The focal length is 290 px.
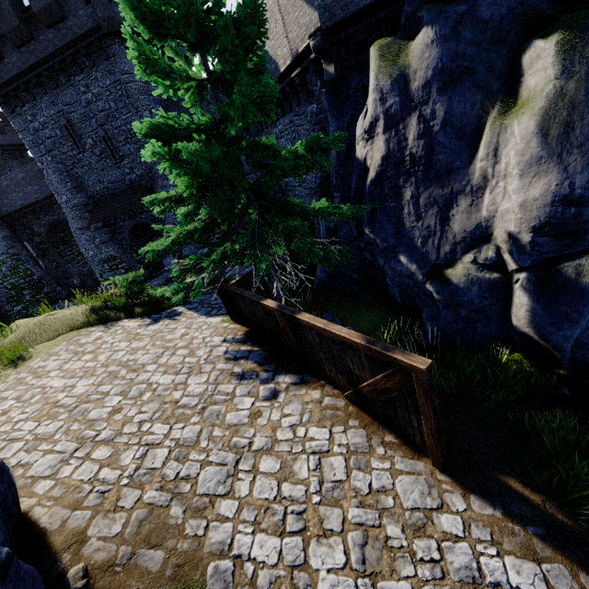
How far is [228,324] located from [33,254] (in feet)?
98.2

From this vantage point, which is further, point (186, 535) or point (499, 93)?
point (499, 93)

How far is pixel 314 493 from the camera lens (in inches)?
159

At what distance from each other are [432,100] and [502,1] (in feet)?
7.26

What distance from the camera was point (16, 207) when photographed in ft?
85.1

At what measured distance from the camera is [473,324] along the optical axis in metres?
7.16

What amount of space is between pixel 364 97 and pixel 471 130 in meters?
4.25

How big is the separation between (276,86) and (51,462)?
777cm

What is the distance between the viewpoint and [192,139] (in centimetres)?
667

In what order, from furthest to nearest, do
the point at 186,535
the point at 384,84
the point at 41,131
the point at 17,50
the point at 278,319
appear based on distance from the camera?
the point at 41,131
the point at 17,50
the point at 384,84
the point at 278,319
the point at 186,535

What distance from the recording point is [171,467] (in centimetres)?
456

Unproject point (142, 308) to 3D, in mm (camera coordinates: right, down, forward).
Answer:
(-5370, 503, 10383)

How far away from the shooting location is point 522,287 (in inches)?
247

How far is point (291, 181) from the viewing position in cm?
1802

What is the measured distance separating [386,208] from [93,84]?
68.2 feet

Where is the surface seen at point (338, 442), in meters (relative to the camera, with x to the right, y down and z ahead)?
(0.68, 2.30, 4.58)

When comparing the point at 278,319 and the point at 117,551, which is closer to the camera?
the point at 117,551

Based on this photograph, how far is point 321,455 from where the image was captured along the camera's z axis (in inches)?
175

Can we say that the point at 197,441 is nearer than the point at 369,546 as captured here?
No

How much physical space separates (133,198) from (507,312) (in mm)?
22393

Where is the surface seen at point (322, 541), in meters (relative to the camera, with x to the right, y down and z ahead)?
(0.34, 3.00, 3.58)

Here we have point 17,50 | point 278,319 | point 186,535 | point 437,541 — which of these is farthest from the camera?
point 17,50

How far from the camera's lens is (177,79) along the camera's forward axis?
648 cm
